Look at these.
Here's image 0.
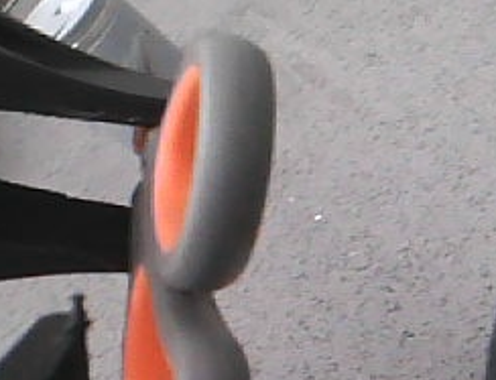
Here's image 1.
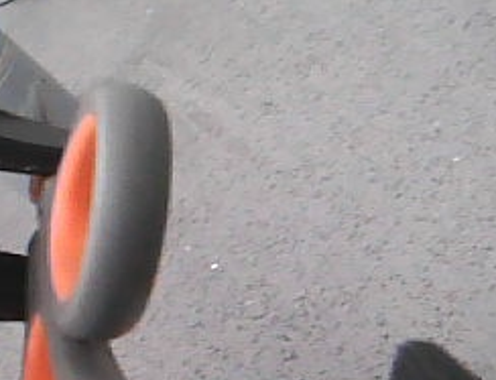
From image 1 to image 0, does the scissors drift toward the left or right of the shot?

right

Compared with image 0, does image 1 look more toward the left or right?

right

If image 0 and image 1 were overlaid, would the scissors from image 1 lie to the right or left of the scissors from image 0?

left

